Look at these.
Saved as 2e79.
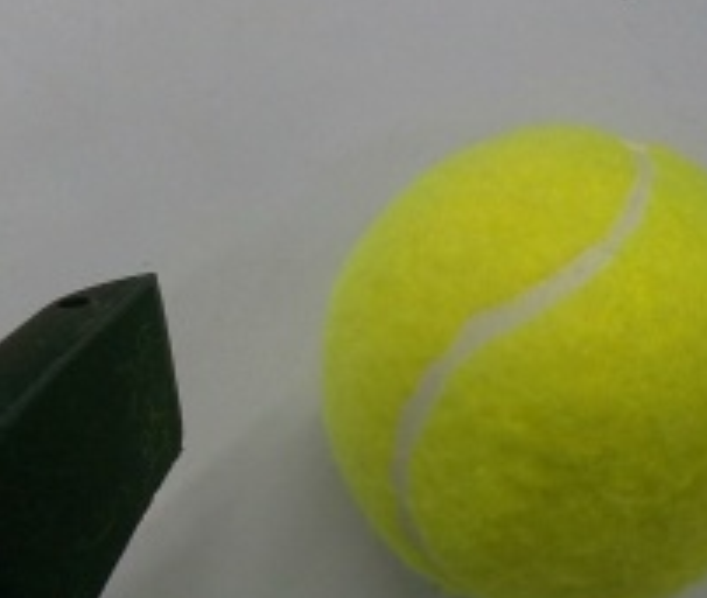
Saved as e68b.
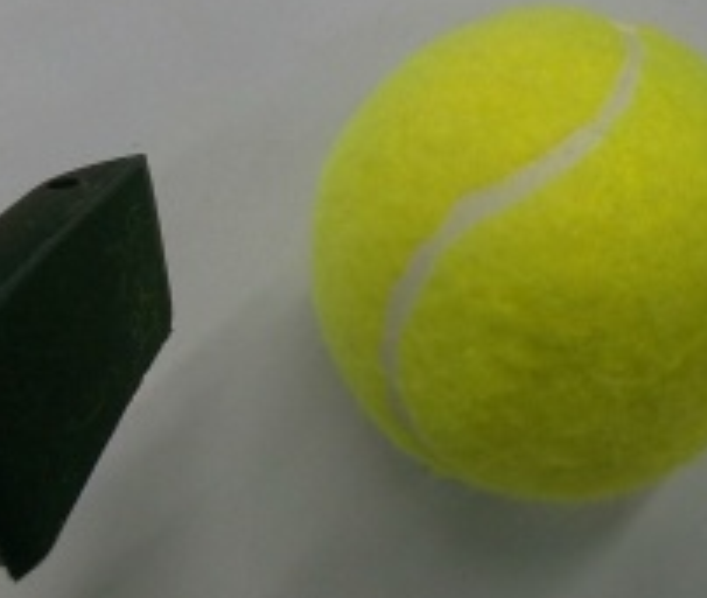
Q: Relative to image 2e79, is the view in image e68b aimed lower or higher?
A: lower
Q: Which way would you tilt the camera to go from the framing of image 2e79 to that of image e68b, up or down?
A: down
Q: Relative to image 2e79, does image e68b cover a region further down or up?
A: down
